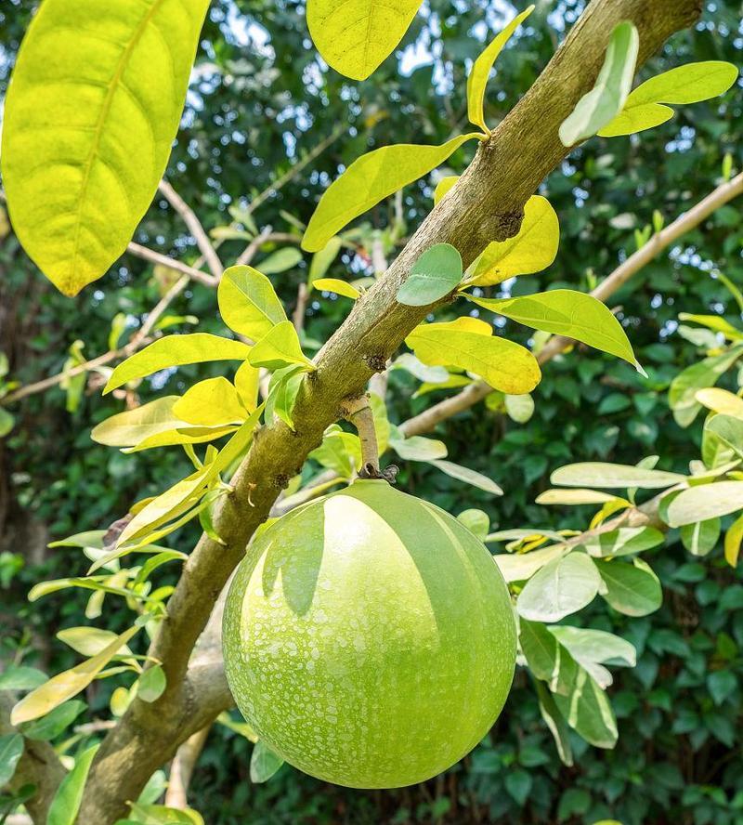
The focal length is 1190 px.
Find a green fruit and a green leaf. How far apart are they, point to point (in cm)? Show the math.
Green fruit: pixel (369, 637), depth ≈ 62.3 cm
Green leaf: pixel (372, 184), depth ≈ 59.1 cm
Gap across the image ≈ 23.1 cm
Depth gap = 62.3 - 59.1 = 3.2 cm
Straight-line distance = sqrt(gap across the image^2 + depth gap^2) = sqrt(23.1^2 + 3.2^2) = 23.3 cm
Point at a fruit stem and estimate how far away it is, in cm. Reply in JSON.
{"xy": [365, 435], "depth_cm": 70.2}
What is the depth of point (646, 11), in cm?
51.0
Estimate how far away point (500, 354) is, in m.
0.683
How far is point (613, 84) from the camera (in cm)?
46.6
